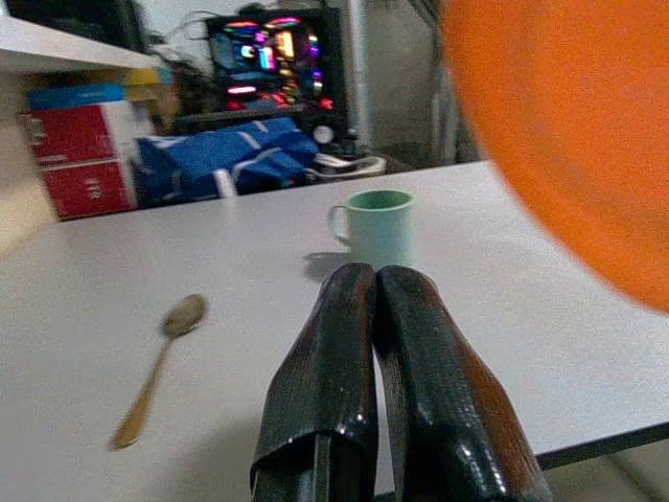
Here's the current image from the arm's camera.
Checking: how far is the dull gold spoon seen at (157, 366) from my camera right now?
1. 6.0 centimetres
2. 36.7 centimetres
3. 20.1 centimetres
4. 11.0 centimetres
2
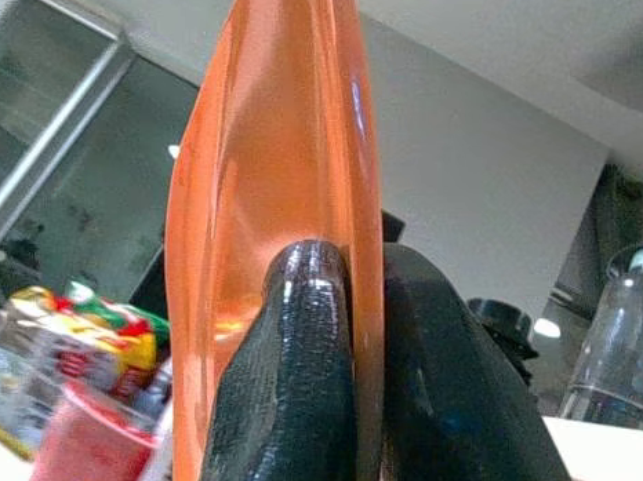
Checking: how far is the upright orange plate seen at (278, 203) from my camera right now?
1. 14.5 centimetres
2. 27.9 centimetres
1
